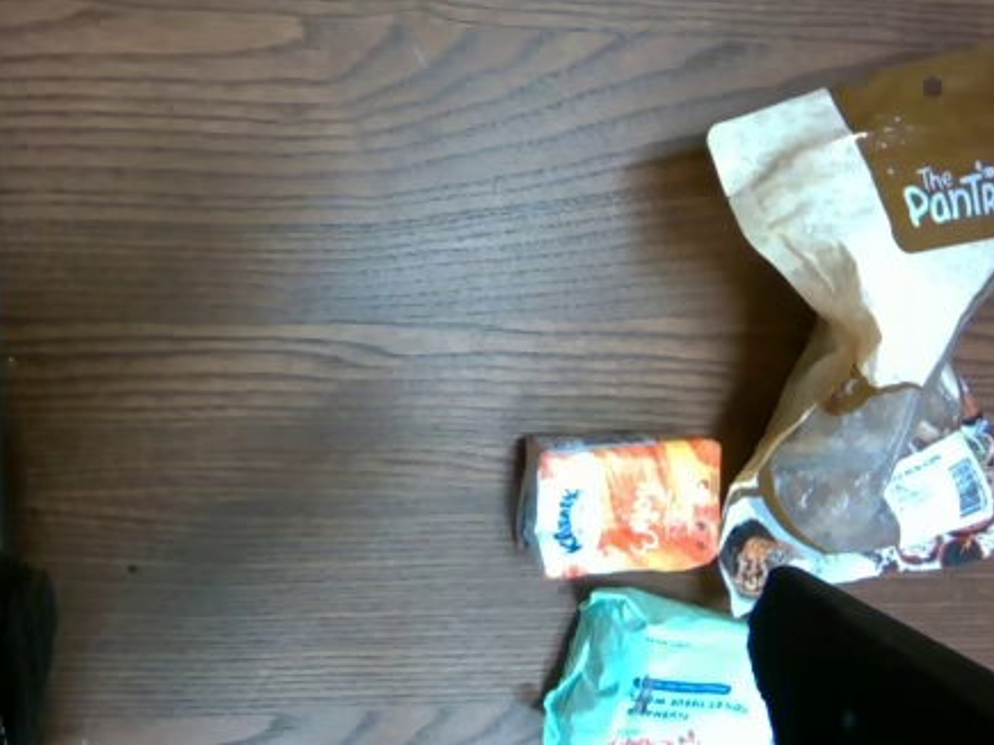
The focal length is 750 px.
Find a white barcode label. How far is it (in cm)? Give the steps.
Pixel: (938, 497)
Opposite edges: (921, 450), (951, 532)
Apparent span = sqrt((951 - 921)^2 + (532 - 450)^2) = 87 px
Actual span: about 3.6 cm
Distance from the camera = focal length * actual span / apparent span = 750 * 3.6 / 87 = 31.0 cm
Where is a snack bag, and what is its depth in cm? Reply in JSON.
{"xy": [892, 174], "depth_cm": 24.7}
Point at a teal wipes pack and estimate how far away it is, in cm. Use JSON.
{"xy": [654, 689], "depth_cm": 29.4}
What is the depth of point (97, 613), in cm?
29.8
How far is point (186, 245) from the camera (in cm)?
29.5
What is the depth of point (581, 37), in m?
0.308
